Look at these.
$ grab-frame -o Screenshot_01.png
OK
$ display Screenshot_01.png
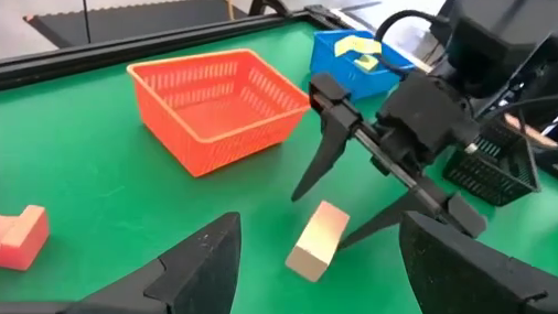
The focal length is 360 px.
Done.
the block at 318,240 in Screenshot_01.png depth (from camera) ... 29 cm
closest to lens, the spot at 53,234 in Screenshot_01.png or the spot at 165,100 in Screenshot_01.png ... the spot at 53,234 in Screenshot_01.png
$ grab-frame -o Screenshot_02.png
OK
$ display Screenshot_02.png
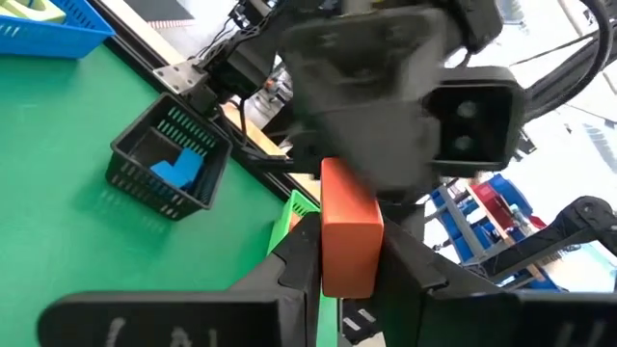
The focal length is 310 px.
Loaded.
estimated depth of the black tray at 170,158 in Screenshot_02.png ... 41 cm
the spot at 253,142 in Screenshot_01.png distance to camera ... 35 cm
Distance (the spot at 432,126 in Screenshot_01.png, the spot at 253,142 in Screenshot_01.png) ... 17 cm
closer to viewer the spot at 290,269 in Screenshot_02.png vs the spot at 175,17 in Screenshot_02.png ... the spot at 290,269 in Screenshot_02.png
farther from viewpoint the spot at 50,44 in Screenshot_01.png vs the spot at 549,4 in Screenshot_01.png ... the spot at 50,44 in Screenshot_01.png
